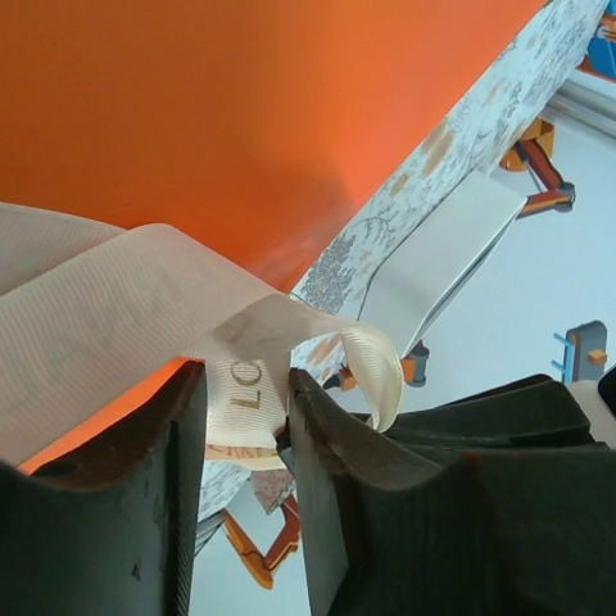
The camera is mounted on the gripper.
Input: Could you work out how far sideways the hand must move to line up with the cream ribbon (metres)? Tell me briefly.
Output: Estimate: 0.039 m to the left.
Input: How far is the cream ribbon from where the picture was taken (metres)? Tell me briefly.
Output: Close to 0.096 m.
